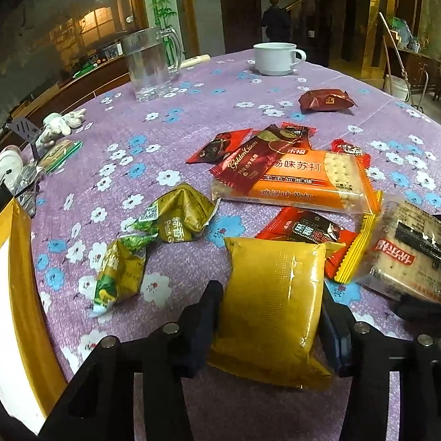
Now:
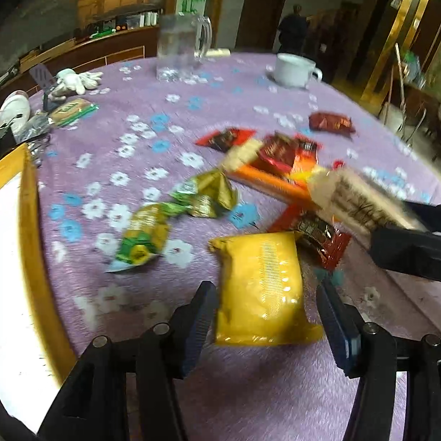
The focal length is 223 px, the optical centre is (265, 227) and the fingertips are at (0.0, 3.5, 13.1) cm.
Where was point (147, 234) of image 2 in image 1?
[108, 276]
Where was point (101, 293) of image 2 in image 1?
[83, 341]
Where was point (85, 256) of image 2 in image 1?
[68, 304]
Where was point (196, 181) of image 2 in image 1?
[158, 204]
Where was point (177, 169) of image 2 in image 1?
[153, 191]
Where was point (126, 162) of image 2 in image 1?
[104, 196]
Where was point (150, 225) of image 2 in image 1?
[110, 265]
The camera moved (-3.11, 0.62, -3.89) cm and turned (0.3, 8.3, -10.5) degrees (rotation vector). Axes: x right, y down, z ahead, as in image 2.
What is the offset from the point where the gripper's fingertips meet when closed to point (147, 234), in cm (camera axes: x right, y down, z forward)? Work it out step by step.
Same point in image 1: (108, 276)
Lens distortion: too large to triangulate
Estimated depth ≈ 12.5 cm
Right of the camera ≈ -7.4 cm
Down from the camera ≈ 0.4 cm
Offset = (right, down, depth) - fingertips = (-7.4, 0.4, 12.5) - (0.0, 3.5, 13.1) = (-7.4, -3.1, -0.6) cm
Is that point where the fingertips would close? no
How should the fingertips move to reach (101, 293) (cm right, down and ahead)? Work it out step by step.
Same point in image 1: (83, 341)
Lens distortion: too large to triangulate
Estimated depth ≈ 11.2 cm
Right of the camera ≈ -10.8 cm
Down from the camera ≈ 4.3 cm
Offset = (right, down, depth) - fingertips = (-10.8, 4.3, 11.2) - (0.0, 3.5, 13.1) = (-10.8, 0.8, -1.9) cm
Is that point where the fingertips would close? no
